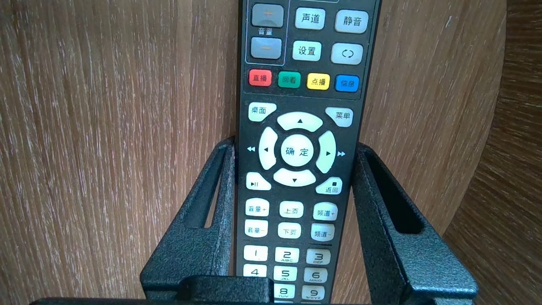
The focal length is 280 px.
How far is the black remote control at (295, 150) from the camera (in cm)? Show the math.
Real span ≈ 4.4 cm
Endpoints: (236, 149), (354, 151)
Apparent span = √((354 - 236)² + (151 - 149)²) = 118 px
Depth = focal length × real span / apparent span = 280 × 4.4 / 118 = 10.4 cm
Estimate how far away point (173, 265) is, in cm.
6.3
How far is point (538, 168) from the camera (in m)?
0.109
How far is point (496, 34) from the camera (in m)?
0.114
